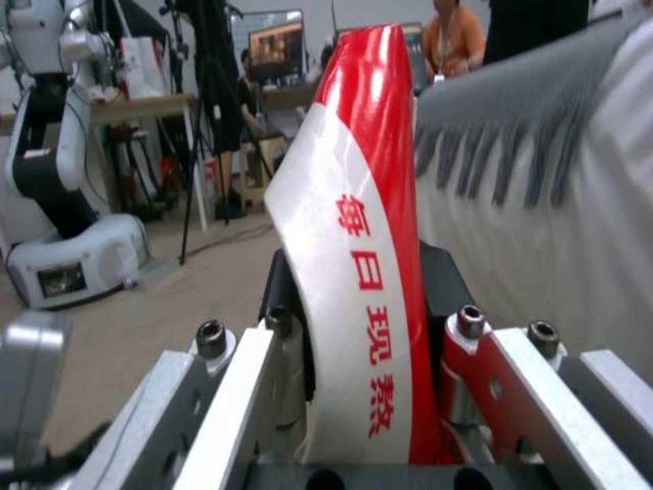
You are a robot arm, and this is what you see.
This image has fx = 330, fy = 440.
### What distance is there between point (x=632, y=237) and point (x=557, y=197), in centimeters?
8.7 centimeters

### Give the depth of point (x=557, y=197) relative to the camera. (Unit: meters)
0.390 meters

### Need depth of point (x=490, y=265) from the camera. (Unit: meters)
0.519 meters

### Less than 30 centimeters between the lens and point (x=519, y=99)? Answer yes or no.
no

